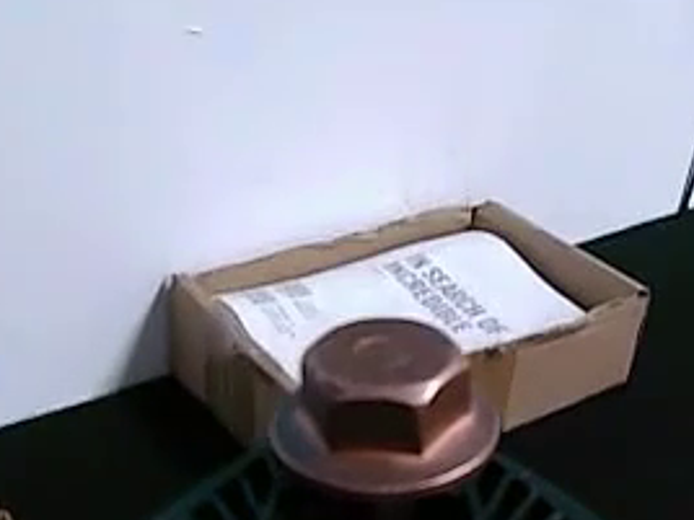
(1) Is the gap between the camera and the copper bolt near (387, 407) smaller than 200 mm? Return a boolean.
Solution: True
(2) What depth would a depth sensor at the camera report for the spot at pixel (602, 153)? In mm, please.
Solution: 644 mm.
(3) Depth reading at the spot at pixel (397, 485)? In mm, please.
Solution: 111 mm.
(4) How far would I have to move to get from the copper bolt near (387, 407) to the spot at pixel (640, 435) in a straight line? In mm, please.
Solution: 424 mm.
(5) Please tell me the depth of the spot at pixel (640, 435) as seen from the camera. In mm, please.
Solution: 511 mm.
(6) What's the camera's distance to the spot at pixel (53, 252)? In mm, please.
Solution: 469 mm.
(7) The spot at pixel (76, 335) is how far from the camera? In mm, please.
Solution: 493 mm.
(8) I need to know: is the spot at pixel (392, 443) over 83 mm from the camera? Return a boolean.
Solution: True
